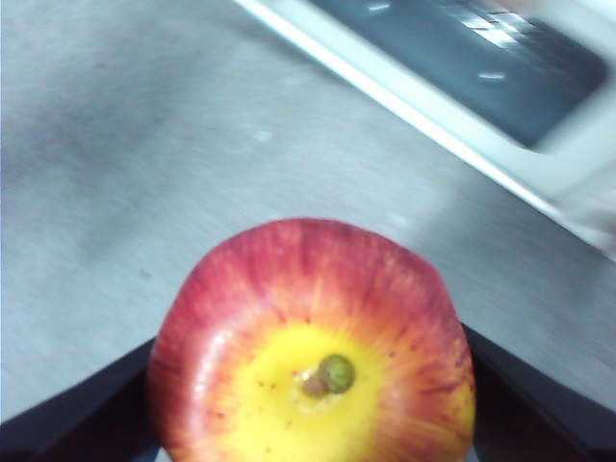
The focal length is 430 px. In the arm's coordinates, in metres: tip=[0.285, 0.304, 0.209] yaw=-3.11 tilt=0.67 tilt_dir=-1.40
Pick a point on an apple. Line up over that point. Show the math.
Apple: at (313, 362)
Where the gripper would land: (319, 333)
Error right in the picture ≈ 0.003 m
Error up in the picture ≈ -0.007 m
Picture right, in the arm's axes = (cos(yaw), sin(yaw)) = (cos(-3.11), sin(-3.11)) = (-1.000, -0.032)
Picture up, in the arm's axes = (-sin(yaw), cos(yaw)) = (0.032, -1.000)
Move = error right * picture right + error up * picture up = 0.003 * (-1.000, -0.032) + (-0.007) * (0.032, -1.000) = (-0.003, 0.007) m
Target = tip + move = (0.285, 0.304) + (-0.003, 0.007) = (0.282, 0.311) m
Length of the move = sqrt((-0.003)^2 + 0.007^2) = 0.008 m
Lined up before moving (within 0.02 m)? 0.008 < 0.02, so yes
